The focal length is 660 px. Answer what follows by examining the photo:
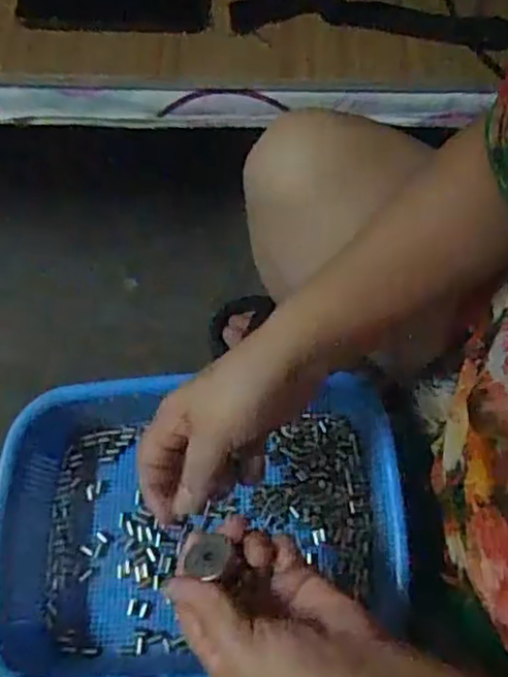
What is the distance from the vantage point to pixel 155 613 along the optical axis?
538 millimetres

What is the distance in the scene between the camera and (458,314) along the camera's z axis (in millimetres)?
490

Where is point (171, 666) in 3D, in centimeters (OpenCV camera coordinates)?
(-5.6, 23.6, 53.0)

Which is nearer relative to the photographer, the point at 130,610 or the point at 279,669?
the point at 279,669

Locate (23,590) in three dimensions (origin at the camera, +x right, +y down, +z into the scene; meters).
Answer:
(-0.170, 0.186, 0.551)

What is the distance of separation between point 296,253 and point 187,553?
0.713ft

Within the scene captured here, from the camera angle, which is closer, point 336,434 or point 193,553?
point 193,553

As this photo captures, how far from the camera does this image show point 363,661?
36.7cm

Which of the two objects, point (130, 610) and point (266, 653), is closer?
point (266, 653)

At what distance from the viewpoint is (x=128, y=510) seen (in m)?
0.565

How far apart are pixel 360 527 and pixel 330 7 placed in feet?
1.467

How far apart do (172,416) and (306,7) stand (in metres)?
0.384

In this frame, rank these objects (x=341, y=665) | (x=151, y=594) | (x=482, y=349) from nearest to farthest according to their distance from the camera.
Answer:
1. (x=341, y=665)
2. (x=482, y=349)
3. (x=151, y=594)

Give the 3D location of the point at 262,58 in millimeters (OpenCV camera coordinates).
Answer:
(9, -262, 591)

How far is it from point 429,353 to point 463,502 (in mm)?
117

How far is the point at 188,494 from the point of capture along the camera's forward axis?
0.423 metres

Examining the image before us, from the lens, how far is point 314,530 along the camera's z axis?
547 millimetres

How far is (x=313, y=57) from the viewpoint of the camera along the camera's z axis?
1.893 feet

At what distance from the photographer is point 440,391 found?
1.679ft

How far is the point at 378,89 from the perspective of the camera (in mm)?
553

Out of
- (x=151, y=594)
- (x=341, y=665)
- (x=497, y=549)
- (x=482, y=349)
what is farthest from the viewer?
(x=151, y=594)

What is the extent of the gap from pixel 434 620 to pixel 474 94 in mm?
421

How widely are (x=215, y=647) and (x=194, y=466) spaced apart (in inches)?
3.77
